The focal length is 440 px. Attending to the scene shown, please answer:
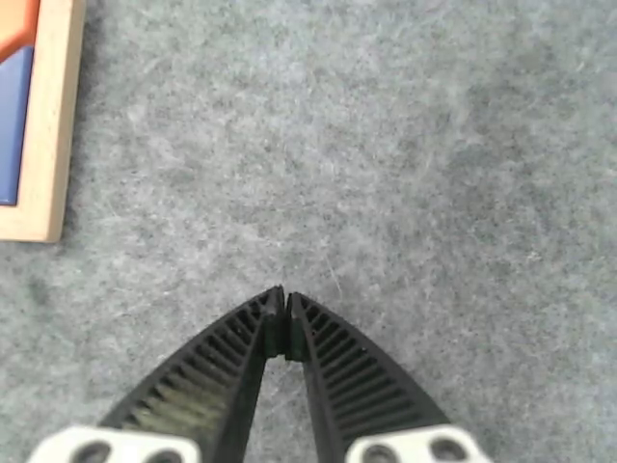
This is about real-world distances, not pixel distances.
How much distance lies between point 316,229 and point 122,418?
0.079m

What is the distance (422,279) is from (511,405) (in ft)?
0.157

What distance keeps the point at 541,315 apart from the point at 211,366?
0.109 metres

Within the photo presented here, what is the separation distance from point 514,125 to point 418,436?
11.4 centimetres

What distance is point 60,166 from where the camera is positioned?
0.130m

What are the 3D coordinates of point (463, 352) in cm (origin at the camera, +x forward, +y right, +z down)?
(13.9, 5.0, 4.0)

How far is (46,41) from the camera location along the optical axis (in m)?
0.130

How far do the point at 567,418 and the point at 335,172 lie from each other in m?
0.108

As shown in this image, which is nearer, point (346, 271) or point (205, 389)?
point (205, 389)

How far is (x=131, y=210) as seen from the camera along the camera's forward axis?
5.38 inches

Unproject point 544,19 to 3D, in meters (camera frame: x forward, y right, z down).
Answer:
(0.152, 0.084, -0.072)

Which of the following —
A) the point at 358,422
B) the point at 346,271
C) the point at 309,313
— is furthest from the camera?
the point at 346,271

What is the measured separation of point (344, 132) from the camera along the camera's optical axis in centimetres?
14.5

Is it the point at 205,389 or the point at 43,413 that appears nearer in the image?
the point at 205,389

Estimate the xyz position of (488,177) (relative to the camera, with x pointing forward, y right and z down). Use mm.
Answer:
(146, 61, -16)

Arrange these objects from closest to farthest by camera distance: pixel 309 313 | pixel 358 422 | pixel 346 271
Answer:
1. pixel 358 422
2. pixel 309 313
3. pixel 346 271

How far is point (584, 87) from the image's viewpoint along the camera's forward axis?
151mm

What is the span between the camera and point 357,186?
14.3 cm

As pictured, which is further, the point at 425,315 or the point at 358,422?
the point at 425,315

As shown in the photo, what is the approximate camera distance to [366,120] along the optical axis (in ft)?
0.479

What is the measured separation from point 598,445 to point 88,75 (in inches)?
7.93

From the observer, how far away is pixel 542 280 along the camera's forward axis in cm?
14.4

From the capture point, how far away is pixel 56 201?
5.06 inches
